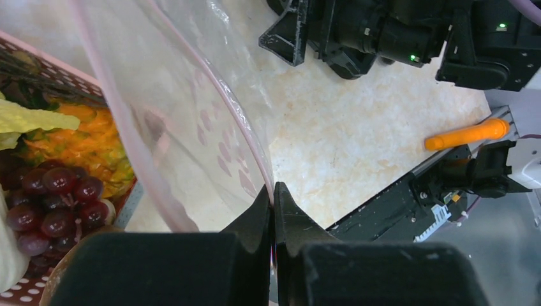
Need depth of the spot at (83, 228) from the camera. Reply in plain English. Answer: The distance from the camera to the spot at (83, 228) is 21.6 centimetres.
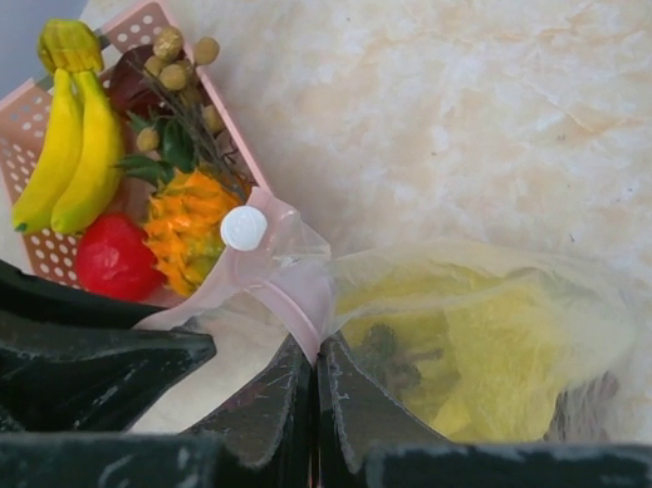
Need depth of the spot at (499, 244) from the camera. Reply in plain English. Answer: The distance from the camera to the spot at (499, 244) is 42.3 centimetres.
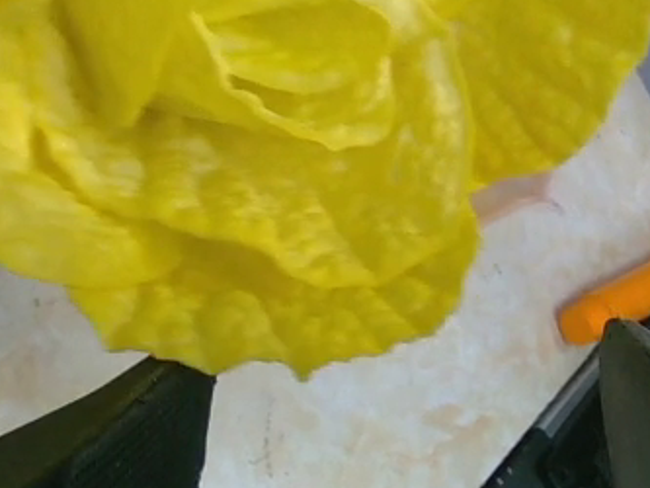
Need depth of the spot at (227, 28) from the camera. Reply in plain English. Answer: The distance from the camera to the spot at (227, 28) is 12.3 centimetres.
